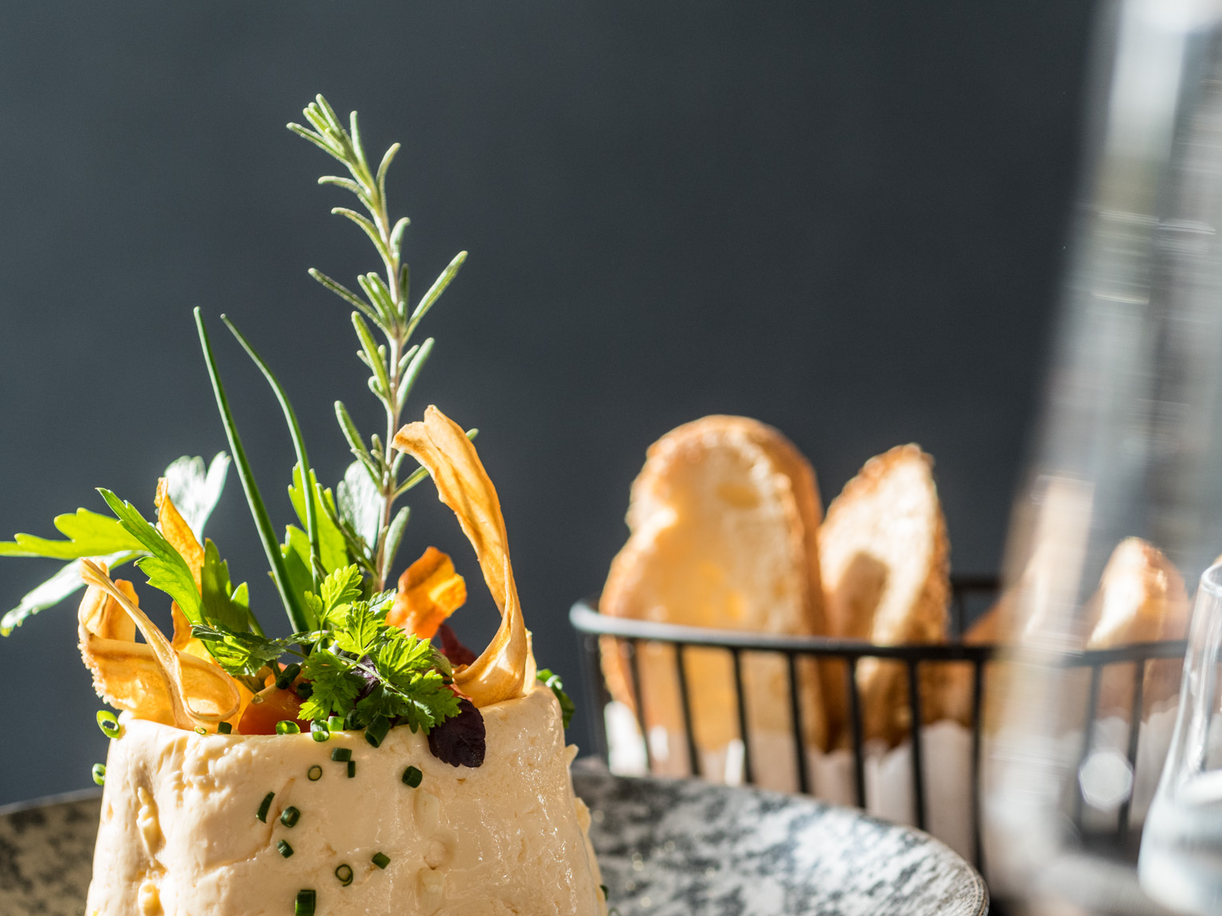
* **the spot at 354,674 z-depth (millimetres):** 513
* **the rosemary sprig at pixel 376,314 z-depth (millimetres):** 529
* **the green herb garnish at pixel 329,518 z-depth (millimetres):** 544
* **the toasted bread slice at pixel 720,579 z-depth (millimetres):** 735
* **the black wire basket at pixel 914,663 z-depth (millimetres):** 648
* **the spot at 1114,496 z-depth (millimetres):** 307
